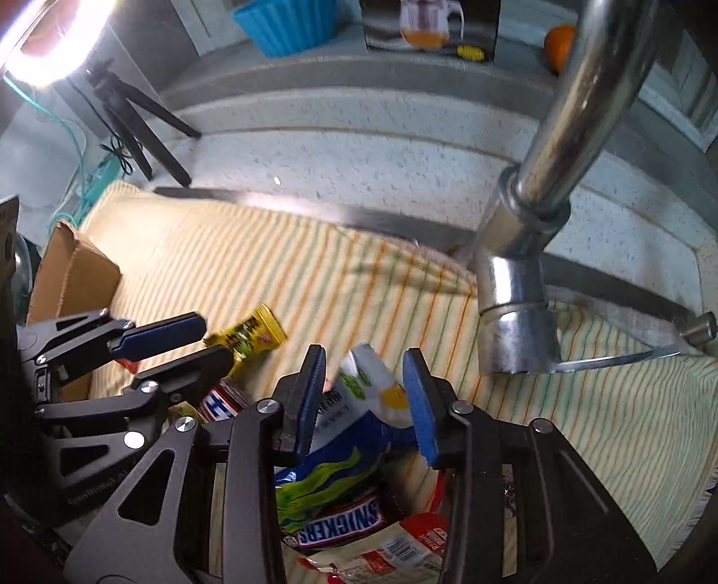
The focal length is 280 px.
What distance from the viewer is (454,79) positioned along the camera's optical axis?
17.4 cm

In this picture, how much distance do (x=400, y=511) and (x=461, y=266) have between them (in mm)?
147

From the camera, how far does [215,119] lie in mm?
279

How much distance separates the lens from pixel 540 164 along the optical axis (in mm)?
75

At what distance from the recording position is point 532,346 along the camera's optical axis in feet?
0.329

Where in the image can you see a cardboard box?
(72, 269)

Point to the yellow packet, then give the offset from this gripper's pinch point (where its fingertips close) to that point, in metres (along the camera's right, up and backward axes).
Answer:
(250, 332), offset (-0.066, 0.008, -0.025)

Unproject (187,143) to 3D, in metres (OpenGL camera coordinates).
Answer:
(-0.258, 0.209, -0.314)

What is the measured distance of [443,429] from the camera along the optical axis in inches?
2.79

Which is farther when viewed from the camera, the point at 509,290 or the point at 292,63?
the point at 292,63

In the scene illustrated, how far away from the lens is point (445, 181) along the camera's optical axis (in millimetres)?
222

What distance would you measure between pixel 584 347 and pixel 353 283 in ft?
0.506

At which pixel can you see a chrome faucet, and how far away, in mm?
[516,315], 109 mm

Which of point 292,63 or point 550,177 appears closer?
point 550,177

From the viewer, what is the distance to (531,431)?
0.203 feet

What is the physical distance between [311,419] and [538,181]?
0.379ft

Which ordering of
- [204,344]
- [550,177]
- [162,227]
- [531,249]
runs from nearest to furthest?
[550,177] → [531,249] → [204,344] → [162,227]

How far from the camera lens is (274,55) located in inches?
8.07

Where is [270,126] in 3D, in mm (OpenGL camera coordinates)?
(-105, 186, -276)

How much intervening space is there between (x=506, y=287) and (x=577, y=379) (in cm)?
8.7
